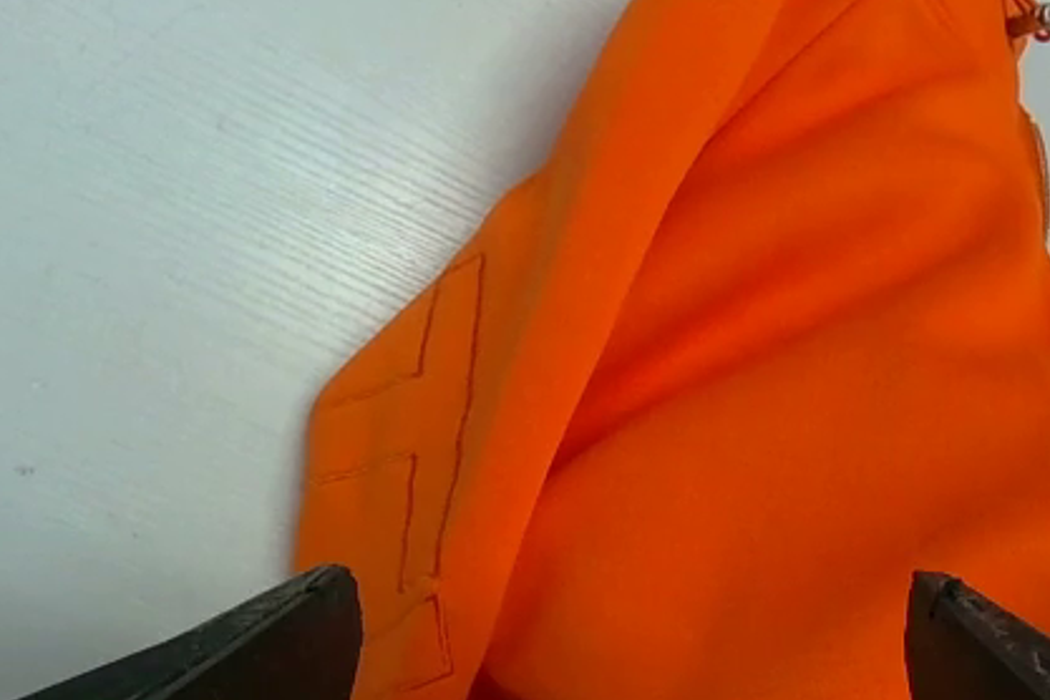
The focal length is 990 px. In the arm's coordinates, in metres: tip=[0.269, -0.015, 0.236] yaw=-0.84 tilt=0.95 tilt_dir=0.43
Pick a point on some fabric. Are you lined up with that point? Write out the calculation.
Fabric: at (764, 358)
Going straight down, the gripper lands at: (470, 546)
Gap right in the picture ≈ 0.084 m
Gap up in the picture ≈ 0.053 m
Picture right, in the arm's axes = (cos(yaw), sin(yaw)) = (cos(-0.84), sin(-0.84)) = (0.667, -0.745)
Picture up, in the arm's axes = (-sin(yaw), cos(yaw)) = (0.745, 0.667)
Move = gap right × picture right + gap up × picture up = 0.084 × (0.667, -0.745) + 0.053 × (0.745, 0.667) = (0.096, -0.027) m
Goal = tip + move = (0.269, -0.015) + (0.096, -0.027) = (0.365, -0.042) m
Length of the move = √(0.096² + (-0.027)²) = 0.100 m
Lined up (within 0.02 m)? 0.100 ≥ 0.02, so no
